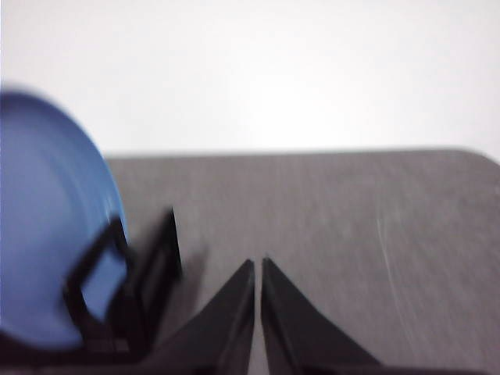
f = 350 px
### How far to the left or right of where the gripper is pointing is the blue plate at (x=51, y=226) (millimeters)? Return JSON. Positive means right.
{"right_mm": -180}

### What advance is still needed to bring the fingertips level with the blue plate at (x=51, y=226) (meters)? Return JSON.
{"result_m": 0.172}

